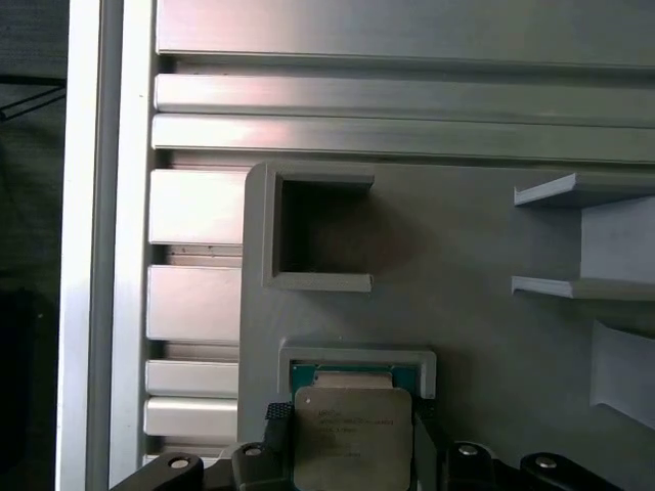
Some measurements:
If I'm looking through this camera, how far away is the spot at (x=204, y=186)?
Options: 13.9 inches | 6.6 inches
6.6 inches
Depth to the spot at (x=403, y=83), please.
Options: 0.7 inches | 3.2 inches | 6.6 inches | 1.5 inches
6.6 inches
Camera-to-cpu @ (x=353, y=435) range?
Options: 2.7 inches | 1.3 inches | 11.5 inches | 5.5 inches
5.5 inches
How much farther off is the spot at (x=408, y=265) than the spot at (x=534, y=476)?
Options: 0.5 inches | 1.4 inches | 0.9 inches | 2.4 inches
2.4 inches
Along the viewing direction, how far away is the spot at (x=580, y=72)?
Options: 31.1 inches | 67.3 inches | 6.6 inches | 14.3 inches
6.6 inches
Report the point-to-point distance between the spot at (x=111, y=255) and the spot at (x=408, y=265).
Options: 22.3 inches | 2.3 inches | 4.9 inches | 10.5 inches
4.9 inches
